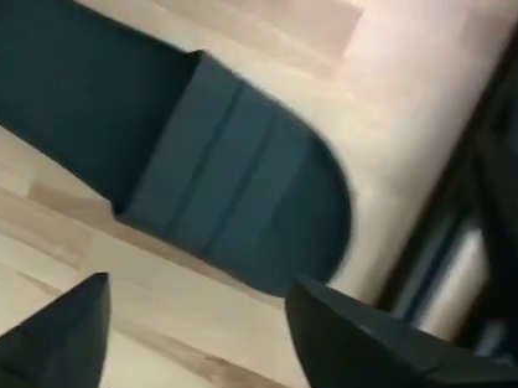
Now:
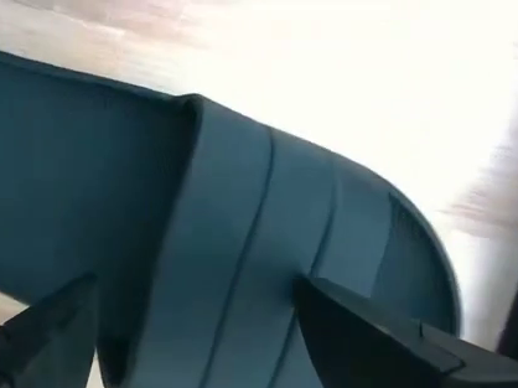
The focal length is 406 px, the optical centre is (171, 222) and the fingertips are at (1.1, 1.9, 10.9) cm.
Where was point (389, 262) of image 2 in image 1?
[303, 177]
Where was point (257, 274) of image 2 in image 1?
[216, 164]
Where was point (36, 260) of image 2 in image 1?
[84, 143]
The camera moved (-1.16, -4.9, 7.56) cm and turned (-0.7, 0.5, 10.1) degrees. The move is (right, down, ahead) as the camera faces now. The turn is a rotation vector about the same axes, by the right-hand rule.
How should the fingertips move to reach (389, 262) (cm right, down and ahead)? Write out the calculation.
Match in image 1: (303, 177)
Lens distortion: small
Without the rotation = (303, 177) rotated by (0.7, -0.5, -10.1) degrees = (289, 150)
Parallax in y = 150 - 262 = -112 px
Pixels from centre = 150 - 222 = -72 px
Depth = (focal length × move down - pixels from centre × move ahead) / parallax = (406 × (-4.9) - (-72) × 7.56) / (-112) = (-1989.4 - (-544.32)) / (-112) = -1445.08 / (-112) = 12.9 cm
Right of the camera = (x - centre x) × depth / focal length = (389 - 171) × 12.9 / 406 = 6.9 cm
Down from the camera = (y - centre y) × depth / focal length = (262 - 222) × 12.9 / 406 = 1.3 cm
From the fingertips = (right, down, depth) - fingertips = (6.9, 1.3, 12.9) - (1.1, 1.9, 10.9) = (5.8, -0.6, 2.0) cm
Between the fingers? no
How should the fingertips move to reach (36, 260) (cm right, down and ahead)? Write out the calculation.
Match in image 1: (84, 143)
Lens distortion: small
Without the rotation = (84, 143) rotated by (0.7, -0.5, -10.1) degrees = (67, 155)
Parallax in y = 155 - 260 = -105 px
Pixels from centre = 155 - 222 = -67 px
Depth = (focal length × move down - pixels from centre × move ahead) / parallax = (406 × (-4.9) - (-67) × 7.56) / (-105) = (-1989.4 - (-506.52)) / (-105) = -1482.88 / (-105) = 14.1 cm
Right of the camera = (x - centre x) × depth / focal length = (36 - 171) × 14.1 / 406 = -4.7 cm
Down from the camera = (y - centre y) × depth / focal length = (260 - 222) × 14.1 / 406 = 1.3 cm
From the fingertips = (right, down, depth) - fingertips = (-4.7, 1.3, 14.1) - (1.1, 1.9, 10.9) = (-5.8, -0.6, 3.2) cm
Between the fingers? no
